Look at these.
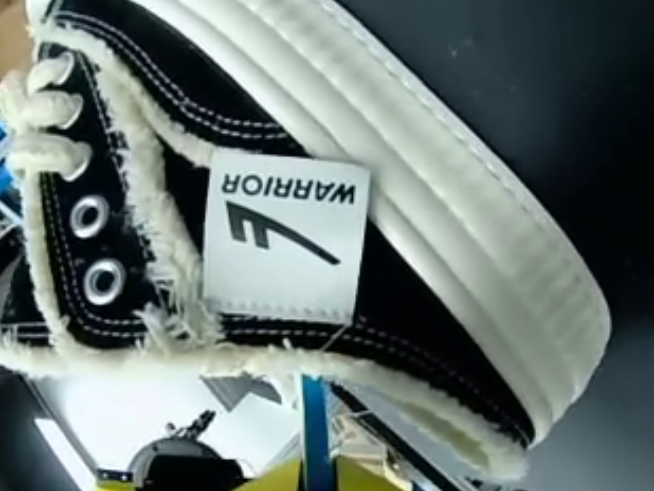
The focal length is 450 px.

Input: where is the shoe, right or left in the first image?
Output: left
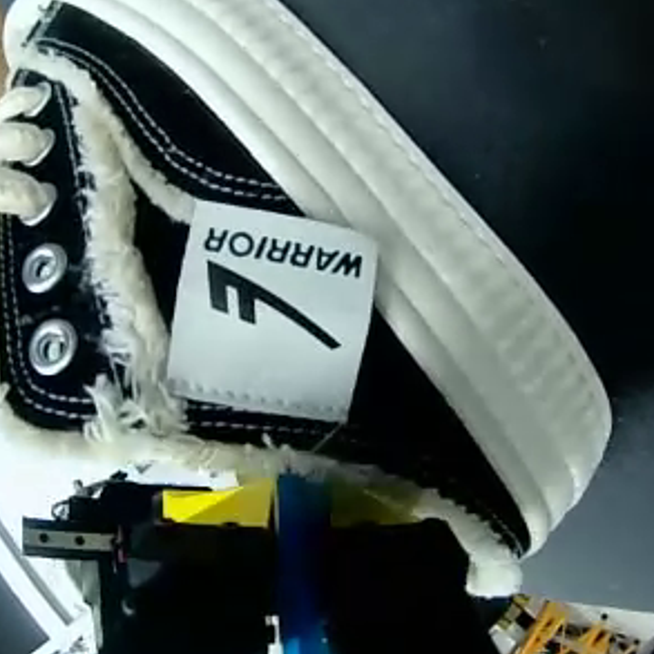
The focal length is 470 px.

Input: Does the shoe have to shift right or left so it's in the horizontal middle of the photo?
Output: right
